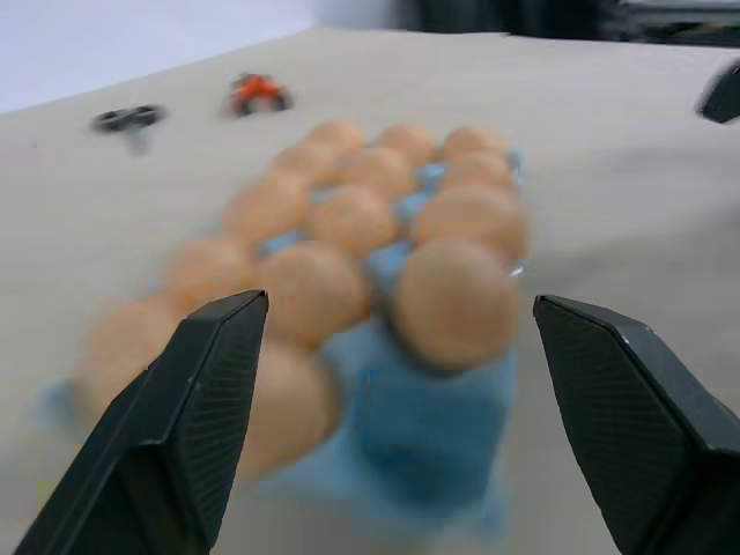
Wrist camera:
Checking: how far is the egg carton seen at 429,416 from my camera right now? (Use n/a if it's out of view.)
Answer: 12.7 cm
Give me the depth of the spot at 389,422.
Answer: 12.7 cm
